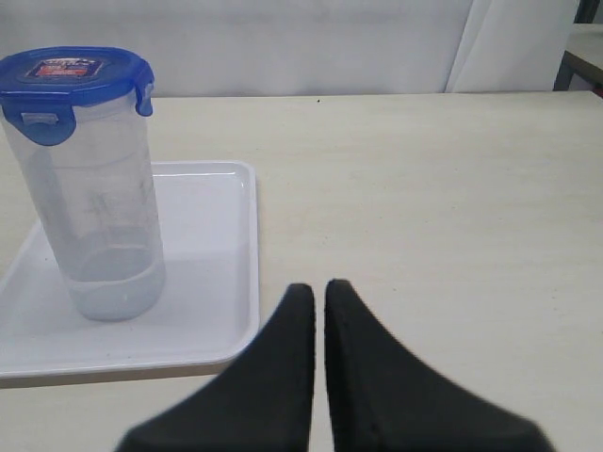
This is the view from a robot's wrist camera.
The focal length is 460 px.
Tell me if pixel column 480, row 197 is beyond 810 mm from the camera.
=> Nope.
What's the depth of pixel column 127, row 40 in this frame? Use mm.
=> 653
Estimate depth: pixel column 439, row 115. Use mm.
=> 688
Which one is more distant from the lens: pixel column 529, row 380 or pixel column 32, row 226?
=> pixel column 32, row 226
